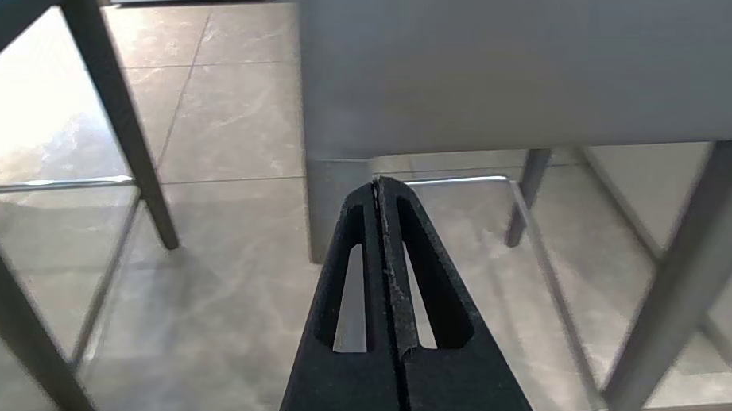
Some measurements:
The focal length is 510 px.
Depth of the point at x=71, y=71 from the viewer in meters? 1.589 metres
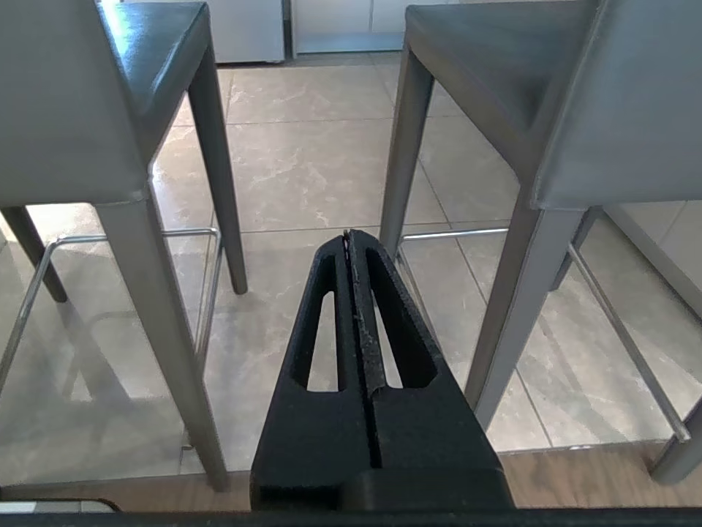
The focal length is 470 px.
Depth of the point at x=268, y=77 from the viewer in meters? 1.917 metres
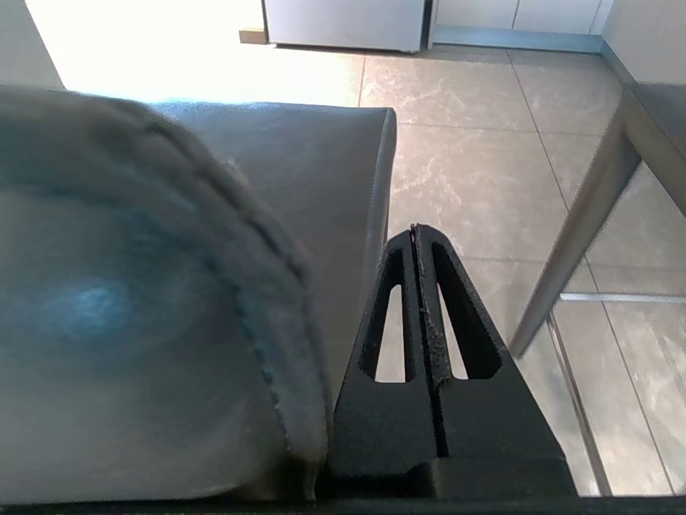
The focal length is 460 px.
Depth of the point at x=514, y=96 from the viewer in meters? 1.670 metres
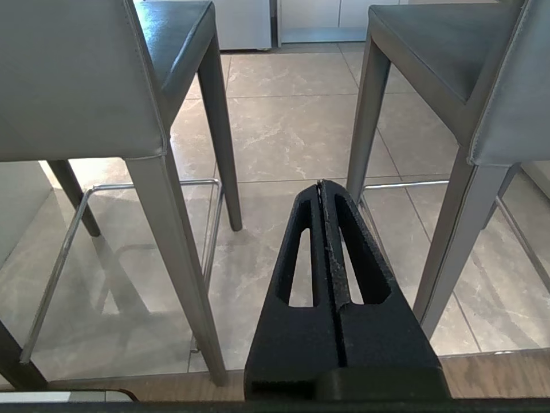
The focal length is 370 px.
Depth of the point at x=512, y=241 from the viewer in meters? 0.985 metres
